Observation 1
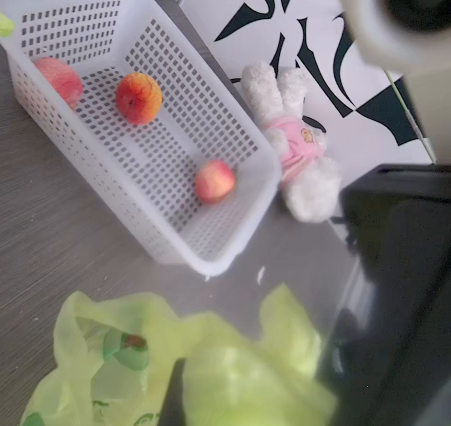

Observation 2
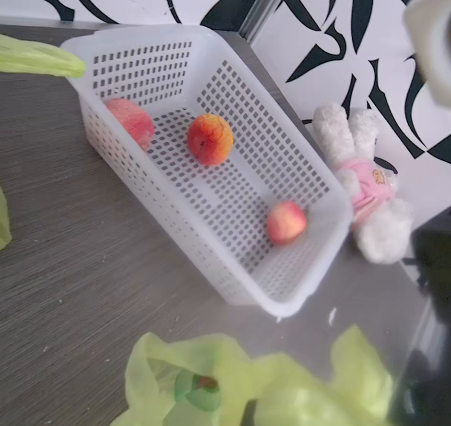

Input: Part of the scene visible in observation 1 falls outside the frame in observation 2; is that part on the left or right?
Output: Right.
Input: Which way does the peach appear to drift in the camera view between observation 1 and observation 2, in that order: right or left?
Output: Right.
